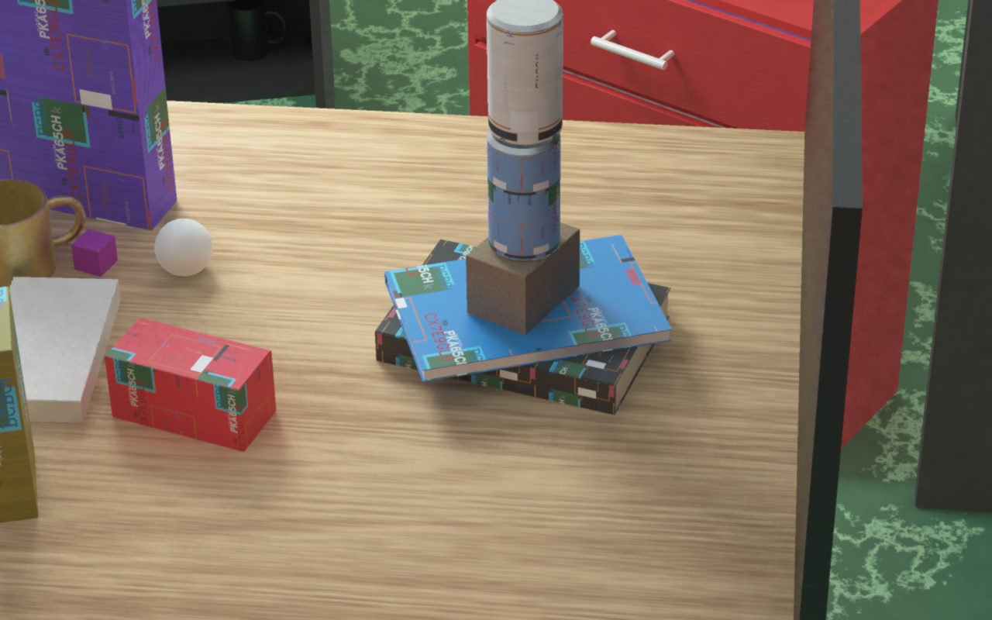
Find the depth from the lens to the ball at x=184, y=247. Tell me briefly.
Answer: Around 243 cm.
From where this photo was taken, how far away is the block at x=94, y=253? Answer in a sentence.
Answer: It's about 246 cm away.
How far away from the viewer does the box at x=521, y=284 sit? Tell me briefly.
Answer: 227 cm from the camera.
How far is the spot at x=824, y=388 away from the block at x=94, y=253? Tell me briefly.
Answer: Roughly 93 cm in a straight line.
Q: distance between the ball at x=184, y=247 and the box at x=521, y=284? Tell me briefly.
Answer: Estimated: 37 cm.
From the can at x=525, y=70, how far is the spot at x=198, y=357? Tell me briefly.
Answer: Approximately 39 cm.
